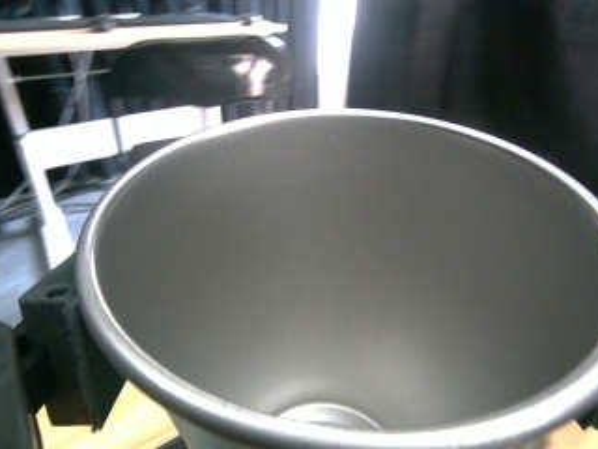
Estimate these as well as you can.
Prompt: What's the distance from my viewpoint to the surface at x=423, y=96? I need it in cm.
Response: Close to 130.9 centimetres.

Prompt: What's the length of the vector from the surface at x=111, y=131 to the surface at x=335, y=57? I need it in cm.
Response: 103.1 centimetres

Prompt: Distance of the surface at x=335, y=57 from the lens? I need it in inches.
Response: It's about 73.1 inches away.

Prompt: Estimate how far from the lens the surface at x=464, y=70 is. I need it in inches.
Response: 49.0 inches or so.

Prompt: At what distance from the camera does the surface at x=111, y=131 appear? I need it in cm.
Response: It's about 159.4 centimetres away.

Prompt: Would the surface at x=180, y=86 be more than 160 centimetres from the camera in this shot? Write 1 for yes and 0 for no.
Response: 0

